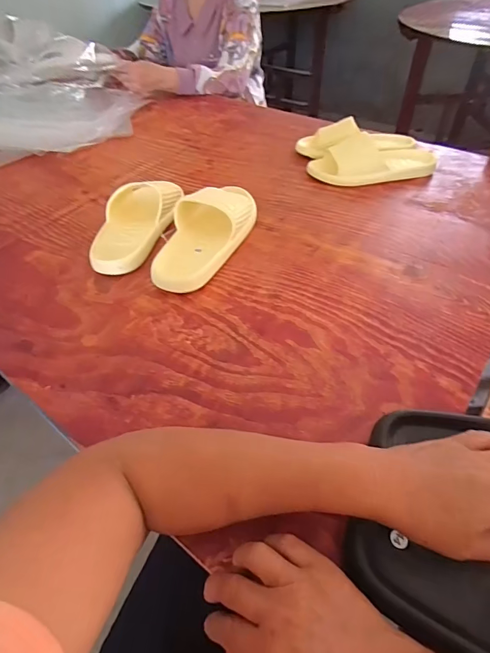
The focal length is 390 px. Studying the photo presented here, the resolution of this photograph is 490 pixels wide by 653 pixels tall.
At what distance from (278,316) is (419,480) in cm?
26.8

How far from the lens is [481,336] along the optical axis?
46.0 centimetres

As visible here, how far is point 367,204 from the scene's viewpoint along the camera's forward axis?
26.97 inches

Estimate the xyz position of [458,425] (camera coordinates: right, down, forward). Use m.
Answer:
(0.199, 0.092, 0.360)

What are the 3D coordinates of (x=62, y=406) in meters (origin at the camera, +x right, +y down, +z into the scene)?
(-0.194, 0.086, 0.413)

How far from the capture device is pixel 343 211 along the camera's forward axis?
66.7 centimetres

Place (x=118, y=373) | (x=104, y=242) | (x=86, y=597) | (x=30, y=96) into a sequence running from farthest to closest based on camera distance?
(x=30, y=96), (x=104, y=242), (x=118, y=373), (x=86, y=597)

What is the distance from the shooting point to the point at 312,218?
0.659 meters

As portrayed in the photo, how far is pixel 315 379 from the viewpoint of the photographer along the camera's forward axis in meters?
0.428

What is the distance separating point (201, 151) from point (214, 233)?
385 mm

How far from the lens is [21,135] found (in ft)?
2.964

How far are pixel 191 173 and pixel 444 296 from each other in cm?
54.9

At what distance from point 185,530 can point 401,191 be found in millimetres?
694

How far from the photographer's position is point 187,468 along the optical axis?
0.288 meters

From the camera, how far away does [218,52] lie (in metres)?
1.298

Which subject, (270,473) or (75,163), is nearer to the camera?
(270,473)

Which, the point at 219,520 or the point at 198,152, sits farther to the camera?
the point at 198,152

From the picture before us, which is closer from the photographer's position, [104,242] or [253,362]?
[253,362]

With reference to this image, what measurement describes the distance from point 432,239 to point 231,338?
37.3 centimetres

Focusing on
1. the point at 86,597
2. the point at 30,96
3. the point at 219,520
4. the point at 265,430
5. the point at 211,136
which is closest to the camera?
the point at 86,597

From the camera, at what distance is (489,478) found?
0.274 m

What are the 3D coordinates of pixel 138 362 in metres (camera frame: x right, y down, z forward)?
(-0.125, 0.043, 0.455)

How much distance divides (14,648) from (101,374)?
29.6 cm
